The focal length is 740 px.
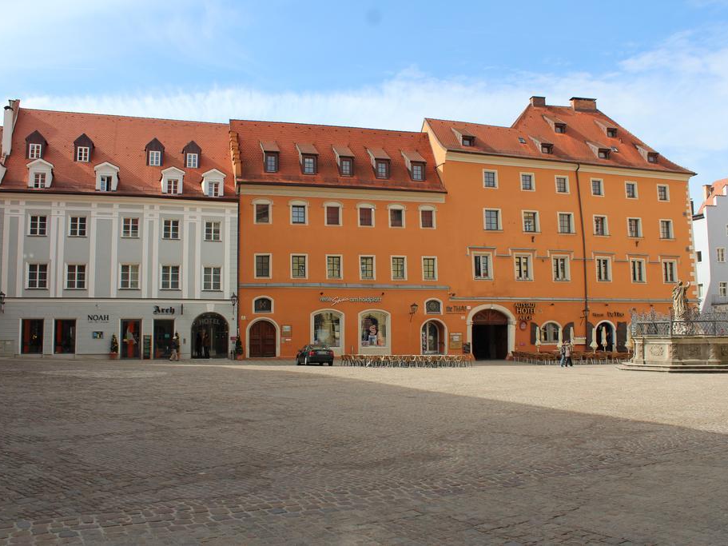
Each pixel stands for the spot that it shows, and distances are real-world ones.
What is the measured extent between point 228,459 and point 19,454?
2943mm

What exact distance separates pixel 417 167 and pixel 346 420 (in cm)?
3537

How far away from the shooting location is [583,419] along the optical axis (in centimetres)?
1464

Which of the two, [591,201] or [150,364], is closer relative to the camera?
[150,364]

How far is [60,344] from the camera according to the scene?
1580 inches

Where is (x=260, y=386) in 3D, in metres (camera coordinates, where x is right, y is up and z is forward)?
(-3.04, -3.35, 21.84)

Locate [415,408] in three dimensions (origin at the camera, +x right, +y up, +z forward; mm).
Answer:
(1147, -3000, 16346)

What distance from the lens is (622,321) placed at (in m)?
50.0

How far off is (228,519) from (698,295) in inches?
2250

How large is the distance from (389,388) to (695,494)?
1370 centimetres

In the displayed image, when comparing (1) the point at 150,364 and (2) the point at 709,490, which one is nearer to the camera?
(2) the point at 709,490

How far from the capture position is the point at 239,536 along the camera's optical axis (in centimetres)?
655

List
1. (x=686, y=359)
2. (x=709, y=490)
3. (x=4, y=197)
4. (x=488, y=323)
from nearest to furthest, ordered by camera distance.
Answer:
(x=709, y=490), (x=686, y=359), (x=4, y=197), (x=488, y=323)

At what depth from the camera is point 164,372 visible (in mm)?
28035

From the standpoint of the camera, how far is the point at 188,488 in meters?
8.43

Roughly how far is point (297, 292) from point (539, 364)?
14504mm

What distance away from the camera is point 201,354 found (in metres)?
42.1

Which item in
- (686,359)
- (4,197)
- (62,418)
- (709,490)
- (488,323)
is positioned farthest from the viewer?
(488,323)

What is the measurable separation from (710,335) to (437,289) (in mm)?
17934

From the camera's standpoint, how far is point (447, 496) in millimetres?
8095

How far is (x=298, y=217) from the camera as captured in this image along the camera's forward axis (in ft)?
146

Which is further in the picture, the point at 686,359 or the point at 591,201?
the point at 591,201

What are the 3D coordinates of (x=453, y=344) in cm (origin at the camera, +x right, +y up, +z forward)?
(555, -446, 4588)
